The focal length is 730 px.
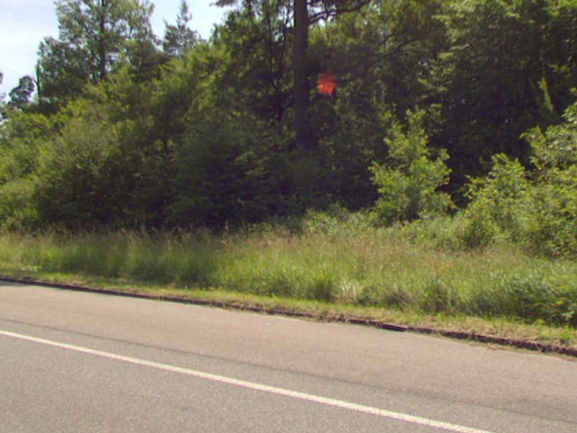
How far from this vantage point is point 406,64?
31.9 meters

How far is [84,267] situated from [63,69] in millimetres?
53188

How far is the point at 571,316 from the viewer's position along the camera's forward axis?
10.5 meters

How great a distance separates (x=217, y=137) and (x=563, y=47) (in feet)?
47.5

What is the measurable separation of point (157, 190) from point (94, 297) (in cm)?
1211

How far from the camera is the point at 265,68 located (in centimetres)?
3490

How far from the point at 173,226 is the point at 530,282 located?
46.7ft

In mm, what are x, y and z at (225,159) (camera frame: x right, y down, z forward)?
(-2024, -1794, 23483)

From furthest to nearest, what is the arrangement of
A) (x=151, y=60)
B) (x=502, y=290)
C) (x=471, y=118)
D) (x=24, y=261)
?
1. (x=151, y=60)
2. (x=471, y=118)
3. (x=24, y=261)
4. (x=502, y=290)

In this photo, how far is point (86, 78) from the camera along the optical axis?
6669 centimetres

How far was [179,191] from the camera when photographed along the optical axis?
23967 millimetres

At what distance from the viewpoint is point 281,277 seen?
49.5 feet

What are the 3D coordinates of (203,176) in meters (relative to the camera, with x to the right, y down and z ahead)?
(-2.70, -1.25, 23.34)

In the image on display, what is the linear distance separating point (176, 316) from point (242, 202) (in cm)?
1438

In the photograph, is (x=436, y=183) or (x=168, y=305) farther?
(x=436, y=183)

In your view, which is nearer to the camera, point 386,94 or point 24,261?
point 24,261

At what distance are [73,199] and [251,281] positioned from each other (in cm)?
1484

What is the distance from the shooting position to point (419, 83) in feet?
95.8

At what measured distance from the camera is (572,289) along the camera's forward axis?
35.8 ft

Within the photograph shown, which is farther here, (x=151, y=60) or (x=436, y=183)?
(x=151, y=60)

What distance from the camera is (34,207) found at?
31.0m

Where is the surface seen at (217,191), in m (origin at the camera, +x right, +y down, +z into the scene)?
(-2.31, -0.79, 23.60)

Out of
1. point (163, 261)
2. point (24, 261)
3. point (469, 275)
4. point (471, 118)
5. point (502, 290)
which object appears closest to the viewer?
point (502, 290)
